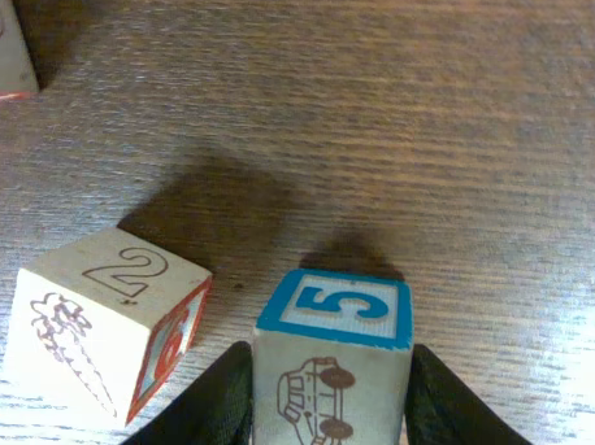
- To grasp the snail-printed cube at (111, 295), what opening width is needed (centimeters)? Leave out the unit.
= 3.9
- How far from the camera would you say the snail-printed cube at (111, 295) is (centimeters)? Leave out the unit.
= 8.6
